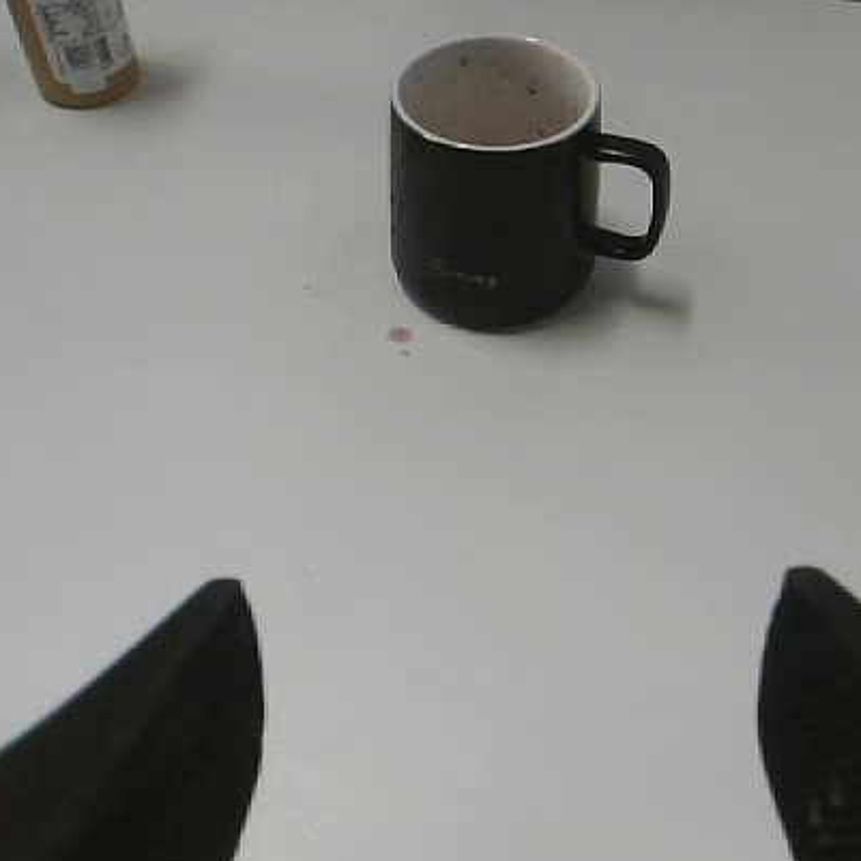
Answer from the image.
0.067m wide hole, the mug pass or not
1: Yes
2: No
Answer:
2
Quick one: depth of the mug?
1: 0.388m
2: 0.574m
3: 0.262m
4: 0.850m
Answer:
1
